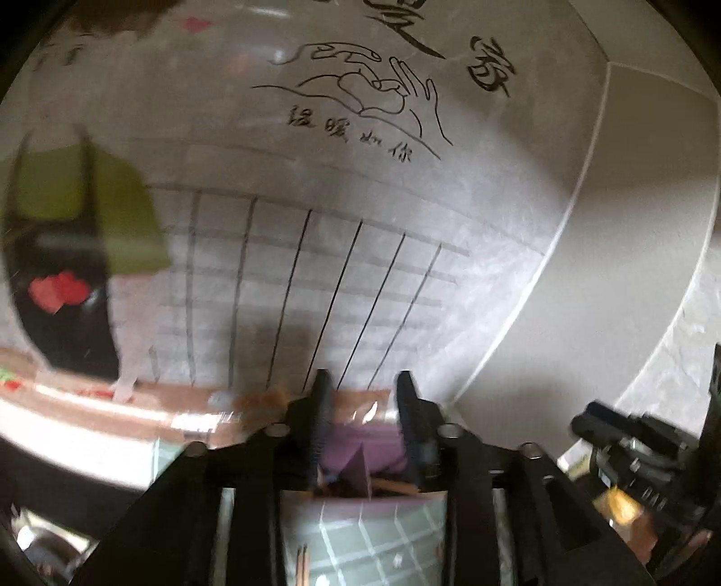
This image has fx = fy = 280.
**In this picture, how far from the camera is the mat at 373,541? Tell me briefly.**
The mat at 373,541 sits about 251 mm away.

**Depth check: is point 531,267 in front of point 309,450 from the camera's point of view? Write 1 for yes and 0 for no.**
0

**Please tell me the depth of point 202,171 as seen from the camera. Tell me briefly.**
Approximately 144 mm.

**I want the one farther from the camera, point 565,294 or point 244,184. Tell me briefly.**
Point 565,294 is further away.

